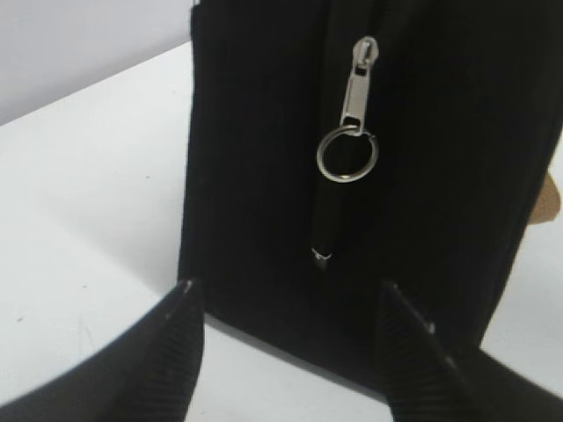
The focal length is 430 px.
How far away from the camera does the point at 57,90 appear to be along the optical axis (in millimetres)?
373

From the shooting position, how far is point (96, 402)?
0.065 meters

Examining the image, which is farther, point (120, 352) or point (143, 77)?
point (143, 77)

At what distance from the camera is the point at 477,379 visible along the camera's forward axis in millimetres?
73

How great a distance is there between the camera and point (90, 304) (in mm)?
224

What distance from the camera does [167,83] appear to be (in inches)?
14.85

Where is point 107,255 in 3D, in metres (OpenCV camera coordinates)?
(-0.100, 0.032, 0.247)

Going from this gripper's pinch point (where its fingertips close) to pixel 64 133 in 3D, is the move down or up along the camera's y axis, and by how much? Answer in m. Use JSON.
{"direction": "up", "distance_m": 0.081}

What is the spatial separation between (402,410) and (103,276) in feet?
0.609

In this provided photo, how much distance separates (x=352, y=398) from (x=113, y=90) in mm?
302

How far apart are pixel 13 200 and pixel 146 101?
5.11 inches

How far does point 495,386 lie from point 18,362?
0.685 feet

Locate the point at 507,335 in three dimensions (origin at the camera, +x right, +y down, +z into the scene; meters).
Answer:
(0.104, 0.063, 0.202)

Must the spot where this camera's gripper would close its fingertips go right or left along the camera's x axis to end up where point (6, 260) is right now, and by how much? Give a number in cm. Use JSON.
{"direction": "left", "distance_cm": 15.5}

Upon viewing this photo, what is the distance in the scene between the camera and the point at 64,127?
1.059ft

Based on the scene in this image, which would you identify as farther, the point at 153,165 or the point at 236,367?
the point at 153,165

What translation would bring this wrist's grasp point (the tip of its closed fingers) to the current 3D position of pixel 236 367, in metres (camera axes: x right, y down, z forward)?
(-0.024, 0.044, 0.076)

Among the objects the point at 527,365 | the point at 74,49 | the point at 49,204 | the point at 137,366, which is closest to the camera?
the point at 137,366

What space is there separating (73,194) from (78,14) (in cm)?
17.5

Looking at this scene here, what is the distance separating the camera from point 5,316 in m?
0.217

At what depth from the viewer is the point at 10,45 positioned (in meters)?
0.328

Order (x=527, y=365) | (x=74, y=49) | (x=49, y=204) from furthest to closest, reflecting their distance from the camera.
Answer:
(x=74, y=49), (x=49, y=204), (x=527, y=365)

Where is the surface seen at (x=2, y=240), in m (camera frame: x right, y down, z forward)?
(-0.160, 0.024, 0.248)

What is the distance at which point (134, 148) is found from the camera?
315mm

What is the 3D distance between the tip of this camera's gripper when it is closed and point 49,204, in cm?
21.2

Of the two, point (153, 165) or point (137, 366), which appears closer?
point (137, 366)

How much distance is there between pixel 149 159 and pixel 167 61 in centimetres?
13.7
